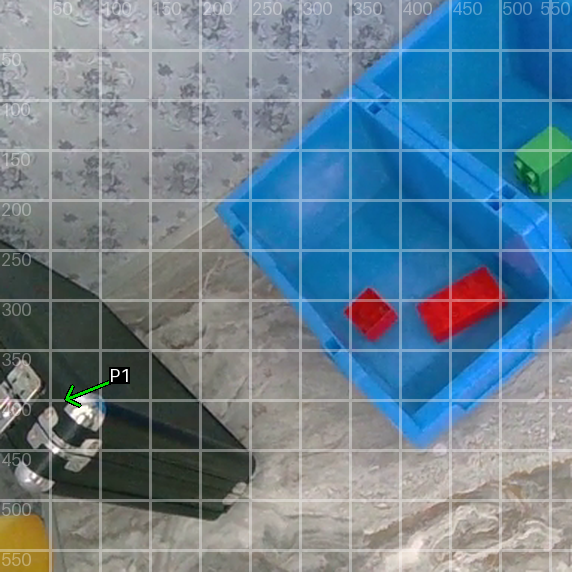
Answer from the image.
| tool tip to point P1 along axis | 20.5 cm |
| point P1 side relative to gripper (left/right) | left |
